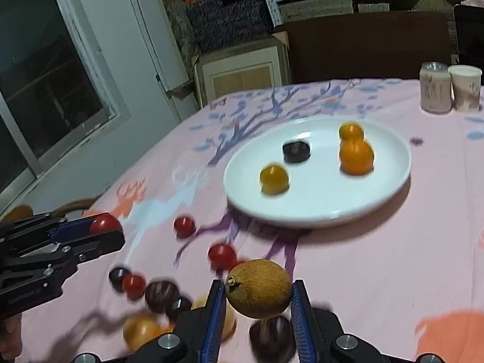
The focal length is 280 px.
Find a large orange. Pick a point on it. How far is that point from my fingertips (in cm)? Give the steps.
Where the fingertips would meet: pixel (261, 295), depth: about 12.9 cm
Large orange: pixel (355, 153), depth: about 34.0 cm
Ahead = object depth - fingertip depth = 34.0 - 12.9 = 21.1 cm
Right of the fingertips: about 12.1 cm
Down from the fingertips: about -11.7 cm
Distance = sqrt(ahead^2 + right^2 + down^2) = sqrt(21.1^2 + 12.1^2 + (-11.7)^2) = 27.0 cm
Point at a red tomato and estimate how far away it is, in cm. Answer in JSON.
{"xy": [105, 222], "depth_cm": 20.4}
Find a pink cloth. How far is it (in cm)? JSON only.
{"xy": [421, 282], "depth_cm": 22.6}
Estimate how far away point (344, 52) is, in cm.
118.7
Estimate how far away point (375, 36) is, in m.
1.063
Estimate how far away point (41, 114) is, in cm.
105.1
